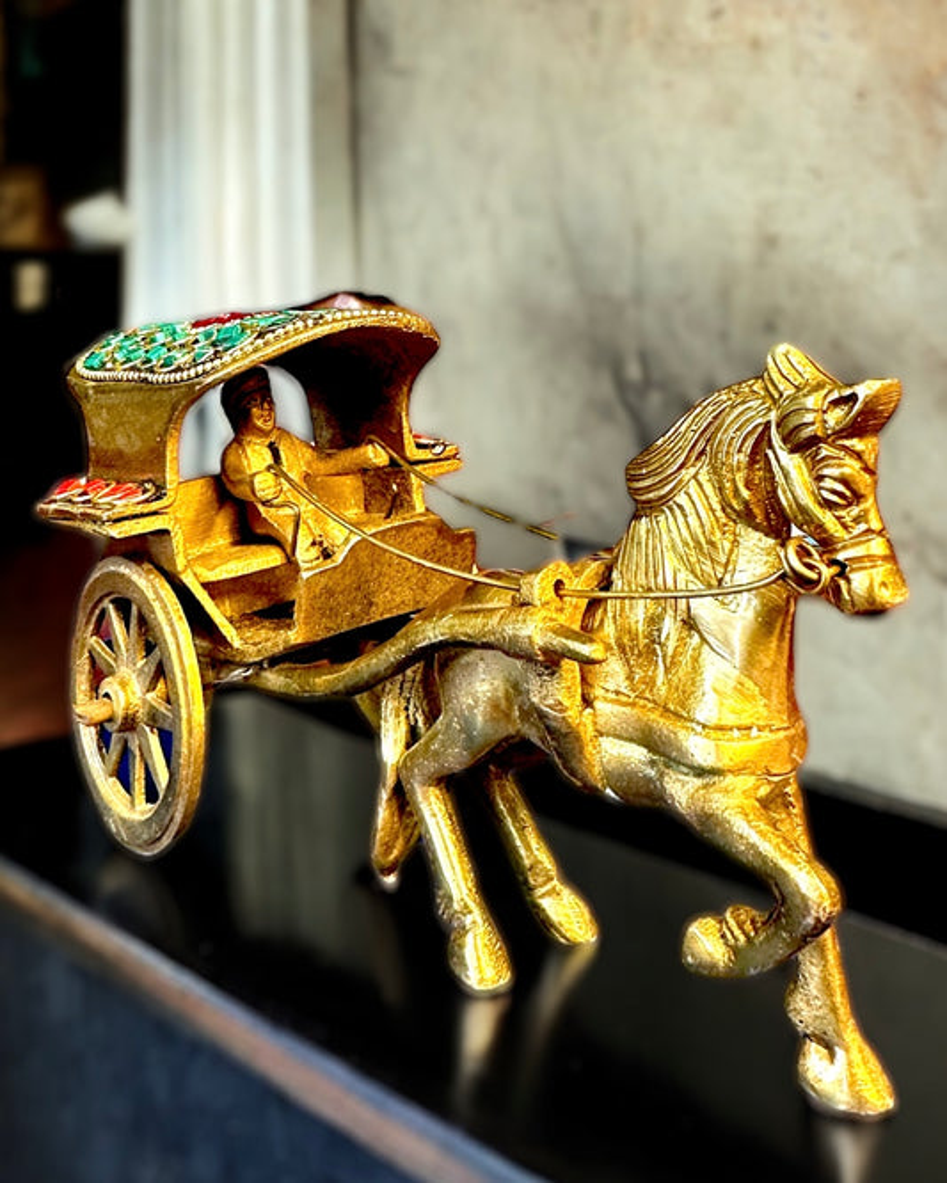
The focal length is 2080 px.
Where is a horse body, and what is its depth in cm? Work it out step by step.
Location: (670, 693)
Edge pixels: (505, 986), (798, 352)
Size in the image = sqrt((798 - 505)**2 + (986 - 352)**2) = 698 px
Physical size ~ 12.8 cm
Depth = focal length * physical size / size in the image = 2080 * 12.8 / 698 = 38.1 cm
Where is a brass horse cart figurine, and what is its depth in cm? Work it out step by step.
Location: (496, 645)
Edge pixels: (63, 489), (802, 738)
Size in the image = sqrt((802 - 63)**2 + (738 - 489)**2) = 780 px
Physical size ~ 15.2 cm
Depth = focal length * physical size / size in the image = 2080 * 15.2 / 780 = 40.5 cm
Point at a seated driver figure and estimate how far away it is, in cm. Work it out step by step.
Location: (294, 460)
Edge pixels: (230, 379), (331, 556)
Size in the image = sqrt((331 - 230)**2 + (556 - 379)**2) = 204 px
Physical size ~ 4.4 cm
Depth = focal length * physical size / size in the image = 2080 * 4.4 / 204 = 44.9 cm
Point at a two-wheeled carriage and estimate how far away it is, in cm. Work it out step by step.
Location: (210, 540)
Edge pixels: (93, 796), (359, 301)
Size in the image = sqrt((359 - 93)**2 + (796 - 301)**2) = 562 px
Physical size ~ 12.0 cm
Depth = focal length * physical size / size in the image = 2080 * 12.0 / 562 = 44.4 cm
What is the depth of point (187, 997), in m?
0.434
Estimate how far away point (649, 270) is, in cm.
55.9
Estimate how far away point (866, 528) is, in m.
0.361
